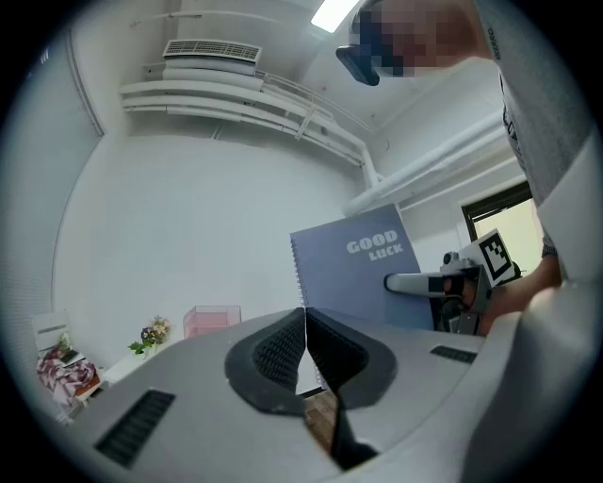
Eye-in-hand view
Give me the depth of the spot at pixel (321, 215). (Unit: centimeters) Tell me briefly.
Depth: 148.7 cm.
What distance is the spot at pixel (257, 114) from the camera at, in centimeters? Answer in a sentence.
I'd estimate 103.1 cm.
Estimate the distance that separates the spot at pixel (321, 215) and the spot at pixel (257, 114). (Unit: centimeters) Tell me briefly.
117.8 cm
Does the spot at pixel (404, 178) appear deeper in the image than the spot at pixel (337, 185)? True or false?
False.
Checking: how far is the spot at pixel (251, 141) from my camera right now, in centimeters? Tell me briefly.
Estimated at 136.7 cm.
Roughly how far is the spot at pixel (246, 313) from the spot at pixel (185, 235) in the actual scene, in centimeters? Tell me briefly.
~73.8 cm
